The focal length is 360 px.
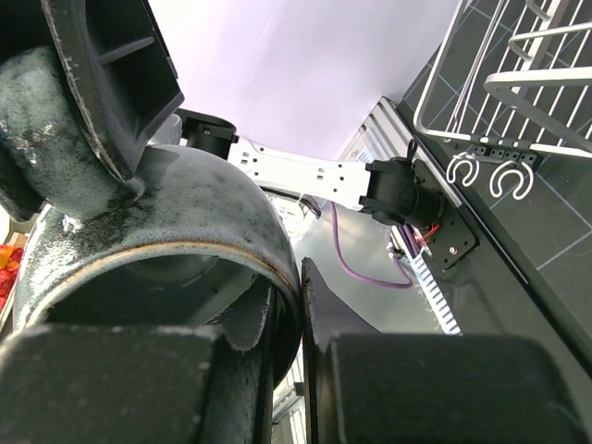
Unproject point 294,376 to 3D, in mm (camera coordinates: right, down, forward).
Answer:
(-6, 349, 817)

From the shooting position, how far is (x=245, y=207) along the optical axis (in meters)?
0.11

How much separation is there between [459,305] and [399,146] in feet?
1.05

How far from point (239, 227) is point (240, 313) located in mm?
27

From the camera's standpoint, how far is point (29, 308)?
0.09 meters

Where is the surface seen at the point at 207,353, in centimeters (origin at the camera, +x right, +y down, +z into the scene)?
(-0.9, 1.4, 3.8)

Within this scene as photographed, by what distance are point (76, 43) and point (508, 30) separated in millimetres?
623

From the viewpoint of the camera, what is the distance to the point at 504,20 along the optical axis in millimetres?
539

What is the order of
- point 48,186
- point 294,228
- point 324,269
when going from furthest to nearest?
point 294,228 > point 324,269 > point 48,186

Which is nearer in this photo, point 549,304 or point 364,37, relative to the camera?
point 549,304

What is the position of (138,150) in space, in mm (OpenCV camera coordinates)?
(-45, -20, 102)

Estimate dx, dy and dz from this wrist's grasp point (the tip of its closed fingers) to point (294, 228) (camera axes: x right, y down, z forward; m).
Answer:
(-0.005, -0.001, 0.832)

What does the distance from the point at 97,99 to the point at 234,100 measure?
679mm

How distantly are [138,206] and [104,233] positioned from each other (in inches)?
0.43

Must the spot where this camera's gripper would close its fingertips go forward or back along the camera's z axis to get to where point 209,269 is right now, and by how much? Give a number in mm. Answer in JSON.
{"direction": "forward", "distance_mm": 20}

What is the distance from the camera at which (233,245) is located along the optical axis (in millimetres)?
99

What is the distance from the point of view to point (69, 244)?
0.308ft

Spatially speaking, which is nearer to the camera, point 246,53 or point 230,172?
point 230,172

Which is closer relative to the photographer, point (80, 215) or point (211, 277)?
point (80, 215)

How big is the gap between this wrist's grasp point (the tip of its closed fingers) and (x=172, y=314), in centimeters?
5.8

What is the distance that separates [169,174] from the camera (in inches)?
4.30

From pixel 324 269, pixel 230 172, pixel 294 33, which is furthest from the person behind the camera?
pixel 324 269

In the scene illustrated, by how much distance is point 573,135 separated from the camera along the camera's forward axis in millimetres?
321

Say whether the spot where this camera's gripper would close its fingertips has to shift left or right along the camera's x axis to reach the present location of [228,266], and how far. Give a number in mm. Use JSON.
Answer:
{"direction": "left", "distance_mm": 29}

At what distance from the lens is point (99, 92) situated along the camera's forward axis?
8.4cm

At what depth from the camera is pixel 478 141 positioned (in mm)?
452

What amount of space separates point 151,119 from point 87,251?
0.168ft
